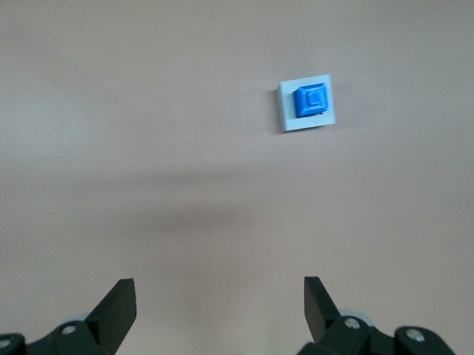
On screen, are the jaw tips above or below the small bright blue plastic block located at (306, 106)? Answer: below
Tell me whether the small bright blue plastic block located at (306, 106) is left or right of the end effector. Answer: right
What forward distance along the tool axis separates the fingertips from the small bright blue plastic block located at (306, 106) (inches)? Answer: 14.0 in
